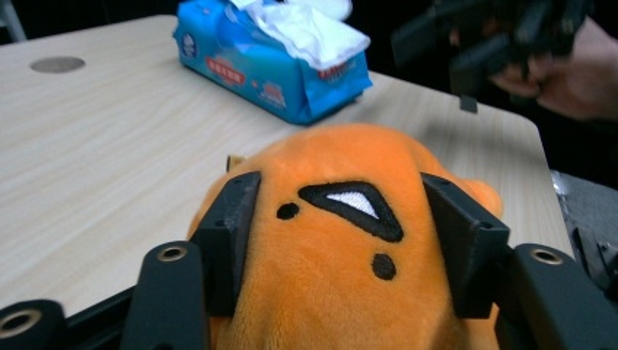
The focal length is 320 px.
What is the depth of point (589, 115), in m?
0.276
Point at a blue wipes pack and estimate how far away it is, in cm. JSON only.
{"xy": [228, 50], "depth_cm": 31.5}
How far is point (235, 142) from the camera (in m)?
0.276
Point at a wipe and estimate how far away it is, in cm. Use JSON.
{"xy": [321, 40], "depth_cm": 29.5}
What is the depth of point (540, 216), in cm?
25.2
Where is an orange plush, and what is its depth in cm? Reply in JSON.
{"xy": [344, 289], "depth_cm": 6.3}
